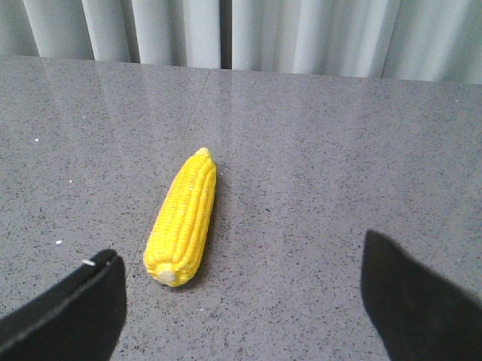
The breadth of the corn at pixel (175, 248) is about 1.8 inches.
